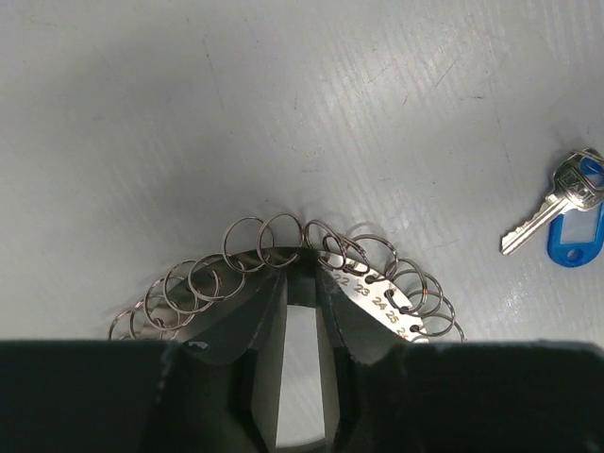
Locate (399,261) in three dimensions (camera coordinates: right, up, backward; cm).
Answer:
(4.1, -1.3, -15.8)

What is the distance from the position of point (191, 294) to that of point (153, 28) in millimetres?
100

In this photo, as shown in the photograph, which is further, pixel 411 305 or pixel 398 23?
pixel 411 305

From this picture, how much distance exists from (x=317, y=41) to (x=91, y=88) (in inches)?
3.23

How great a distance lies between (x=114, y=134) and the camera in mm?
136

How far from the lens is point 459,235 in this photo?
15.7cm

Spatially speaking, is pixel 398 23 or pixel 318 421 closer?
pixel 398 23

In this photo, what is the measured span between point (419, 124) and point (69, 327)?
0.170 m

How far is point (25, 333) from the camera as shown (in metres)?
0.160

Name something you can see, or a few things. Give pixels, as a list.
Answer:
- keyring (377, 291)

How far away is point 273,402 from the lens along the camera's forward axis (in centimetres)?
9.0

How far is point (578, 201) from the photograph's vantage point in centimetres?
15.2

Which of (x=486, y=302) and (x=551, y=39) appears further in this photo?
(x=486, y=302)

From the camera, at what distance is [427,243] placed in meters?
0.158

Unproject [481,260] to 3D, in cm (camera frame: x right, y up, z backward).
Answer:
(7.8, -1.3, -16.2)

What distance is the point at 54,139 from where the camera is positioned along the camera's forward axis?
135 mm

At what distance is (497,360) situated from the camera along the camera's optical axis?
0.033 m

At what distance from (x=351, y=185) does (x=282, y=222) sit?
0.031 metres
